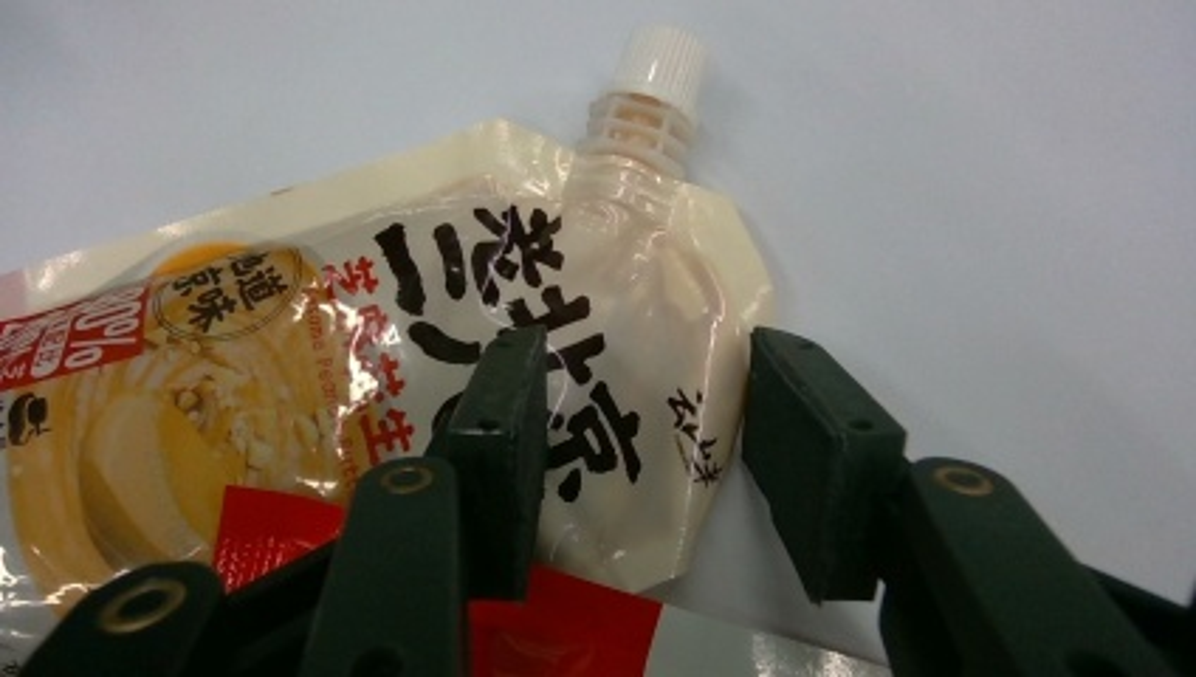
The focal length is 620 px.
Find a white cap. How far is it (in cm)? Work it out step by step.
Pixel: (661, 63)
Opposite edges: (623, 50), (702, 82)
Size in the image = √((702 - 623)² + (82 - 50)²) = 85 px
True size ≈ 1.7 cm
Depth = focal length · true size / size in the image = 620 · 1.7 / 85 = 12.4 cm
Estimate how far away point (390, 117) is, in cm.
13.8
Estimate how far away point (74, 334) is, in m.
0.102
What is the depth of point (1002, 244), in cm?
12.2
